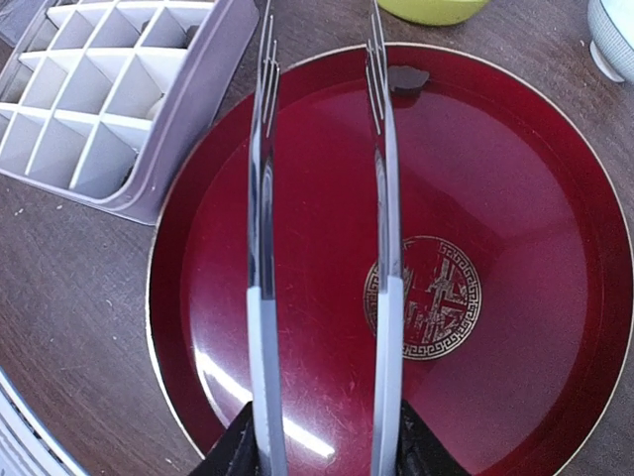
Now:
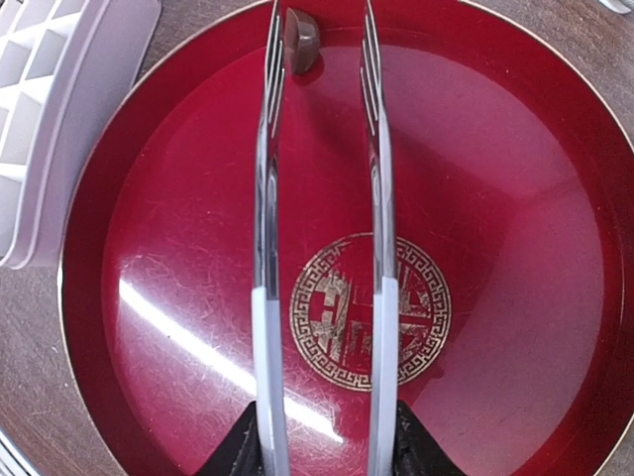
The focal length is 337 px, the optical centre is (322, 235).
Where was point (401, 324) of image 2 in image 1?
[445, 308]
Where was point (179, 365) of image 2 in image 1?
hidden
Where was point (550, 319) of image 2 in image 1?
[547, 318]
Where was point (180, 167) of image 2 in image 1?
[282, 161]
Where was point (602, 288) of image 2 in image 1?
[586, 301]
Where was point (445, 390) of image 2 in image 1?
[471, 364]
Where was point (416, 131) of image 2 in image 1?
[467, 168]
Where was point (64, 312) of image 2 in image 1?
[152, 269]
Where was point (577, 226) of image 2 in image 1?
[570, 252]
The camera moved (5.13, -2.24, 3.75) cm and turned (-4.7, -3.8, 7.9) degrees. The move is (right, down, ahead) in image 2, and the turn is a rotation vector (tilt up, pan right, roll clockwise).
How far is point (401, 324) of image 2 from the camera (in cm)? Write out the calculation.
Match in image 1: (445, 308)
Lens distortion: too large to triangulate
Estimated depth ≈ 13.7 cm
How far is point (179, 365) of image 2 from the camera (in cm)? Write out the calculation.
Match in image 1: hidden, so can't triangulate
Estimated depth ≈ 14.6 cm
